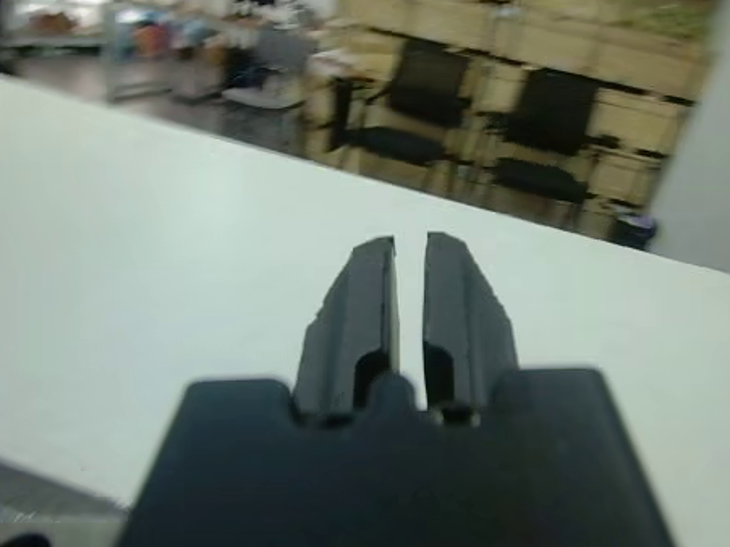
Relative to the camera, the surface at column 701, row 345 sits at a depth of 41.3 centimetres.
The surface at column 478, row 159 is at a depth of 260.0 centimetres.
From the viewpoint of this photo, the surface at column 677, row 91 is 224.9 centimetres away.
Comparing the surface at column 620, row 361 with the surface at column 12, row 212, the object at greater depth is the surface at column 12, row 212.
From where the picture was taken, the surface at column 253, row 321 is about 33.7 centimetres away.
